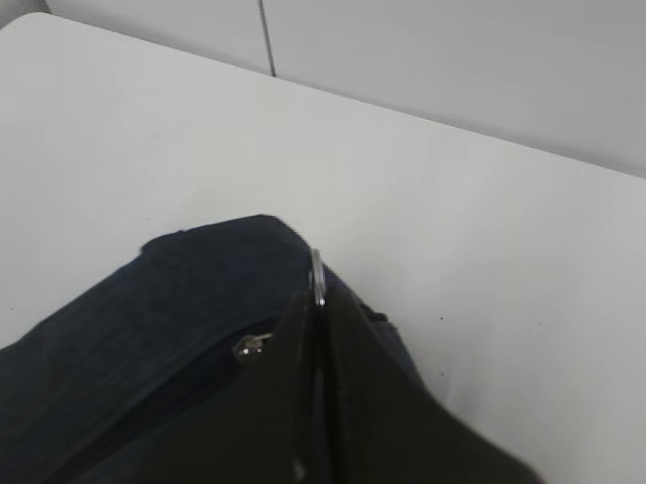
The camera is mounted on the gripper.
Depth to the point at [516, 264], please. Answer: 37.7 centimetres
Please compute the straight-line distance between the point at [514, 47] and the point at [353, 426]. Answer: 40.0 centimetres
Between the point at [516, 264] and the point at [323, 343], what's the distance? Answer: 30.8 centimetres
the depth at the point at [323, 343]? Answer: 10.6 centimetres
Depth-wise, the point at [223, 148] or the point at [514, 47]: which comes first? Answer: the point at [514, 47]
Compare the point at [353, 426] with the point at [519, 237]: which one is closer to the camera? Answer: the point at [353, 426]
